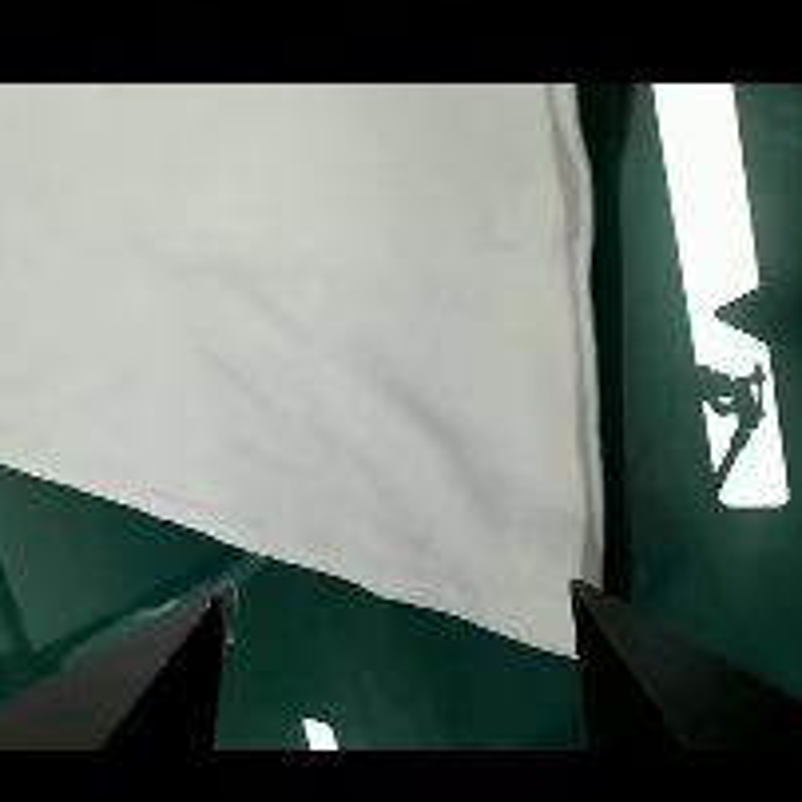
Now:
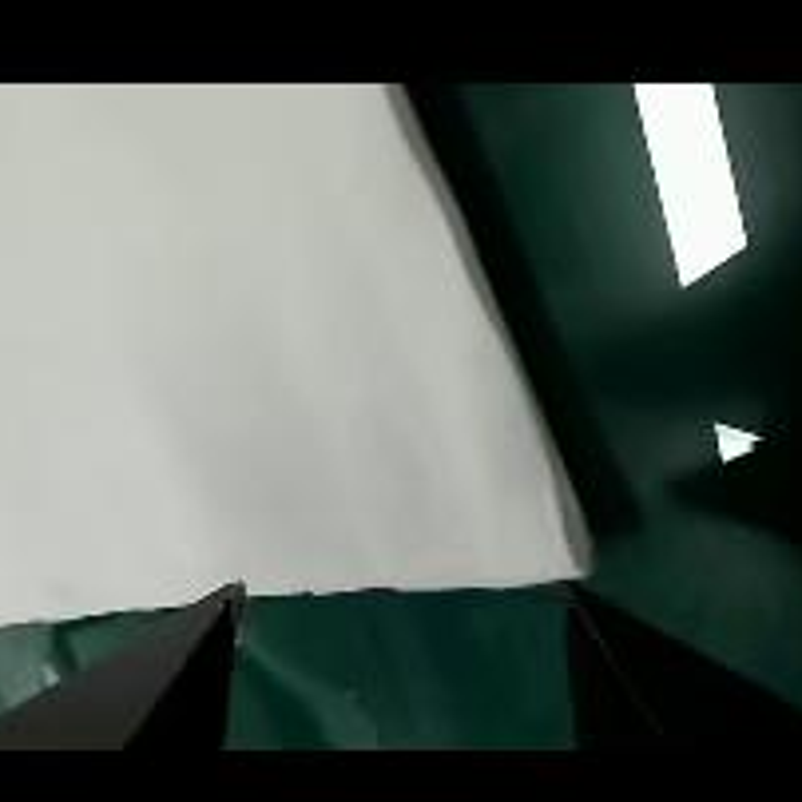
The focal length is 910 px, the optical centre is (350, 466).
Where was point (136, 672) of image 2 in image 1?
on the gripper
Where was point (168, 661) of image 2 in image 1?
on the gripper
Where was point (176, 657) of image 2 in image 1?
on the gripper
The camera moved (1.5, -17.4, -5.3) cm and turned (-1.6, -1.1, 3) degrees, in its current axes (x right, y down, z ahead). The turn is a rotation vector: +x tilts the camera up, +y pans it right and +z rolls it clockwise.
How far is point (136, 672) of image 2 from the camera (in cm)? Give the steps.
Match in image 1: it moves with the camera, so can't triangulate
Depth ≈ 12.1 cm
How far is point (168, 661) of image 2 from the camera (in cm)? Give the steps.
Match in image 1: it moves with the camera, so can't triangulate
Depth ≈ 12.6 cm
